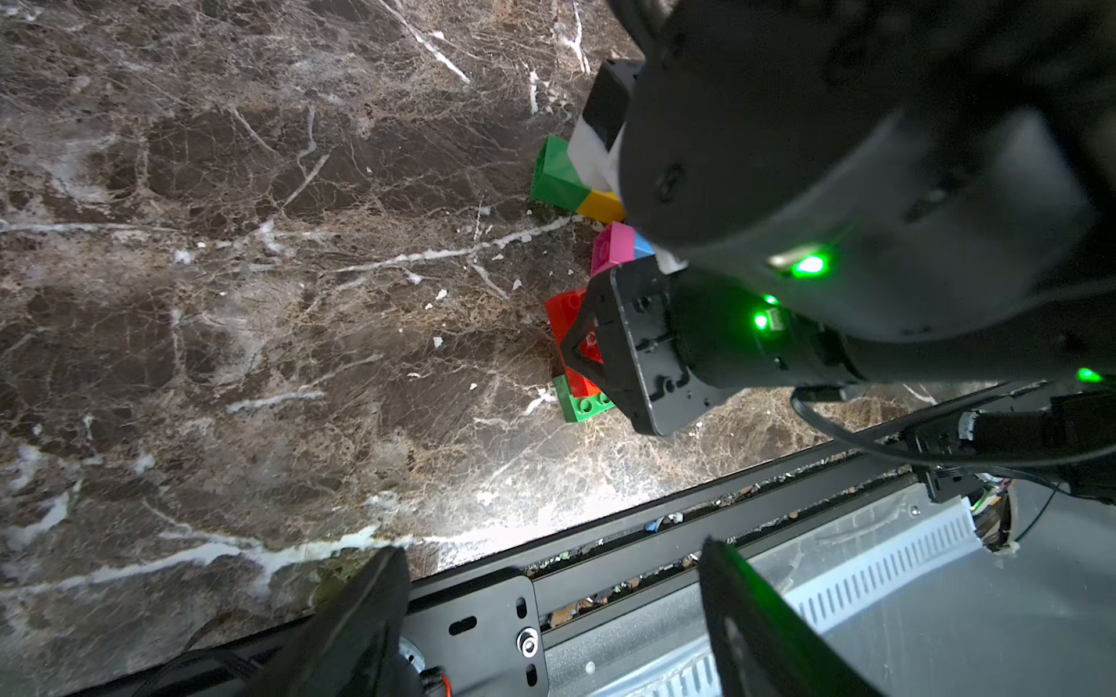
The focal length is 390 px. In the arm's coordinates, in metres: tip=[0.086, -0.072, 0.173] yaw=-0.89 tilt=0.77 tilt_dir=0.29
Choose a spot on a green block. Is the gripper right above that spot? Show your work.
Green block: at (579, 408)
Spot straight below the gripper: (456, 483)
Error right in the picture ≈ 0.078 m
Error up in the picture ≈ 0.044 m
Picture right, in the arm's axes = (cos(yaw), sin(yaw)) = (cos(-0.89), sin(-0.89)) = (0.629, -0.777)
Picture up, in the arm's axes = (-sin(yaw), cos(yaw)) = (0.777, 0.629)
Move = error right × picture right + error up × picture up = 0.078 × (0.629, -0.777) + 0.044 × (0.777, 0.629) = (0.083, -0.033) m
Goal = tip + move = (0.086, -0.072) + (0.083, -0.033) = (0.169, -0.105) m
Distance to move = √(0.083² + (-0.033)²) = 0.089 m
Lined up (within 0.02 m)? 0.089 ≥ 0.02, so no
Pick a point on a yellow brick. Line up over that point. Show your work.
Yellow brick: at (602, 207)
Spot straight below the gripper: (456, 483)
Error right in the picture ≈ 0.100 m
Error up in the picture ≈ 0.188 m
Picture right, in the arm's axes = (cos(yaw), sin(yaw)) = (cos(-0.89), sin(-0.89)) = (0.629, -0.777)
Picture up, in the arm's axes = (-sin(yaw), cos(yaw)) = (0.777, 0.629)
Move = error right × picture right + error up × picture up = 0.100 × (0.629, -0.777) + 0.188 × (0.777, 0.629) = (0.209, 0.041) m
Goal = tip + move = (0.086, -0.072) + (0.209, 0.041) = (0.295, -0.031) m
Distance to move = √(0.209² + 0.041²) = 0.213 m
Lined up before moving (within 0.02 m)? 0.213 ≥ 0.02, so no
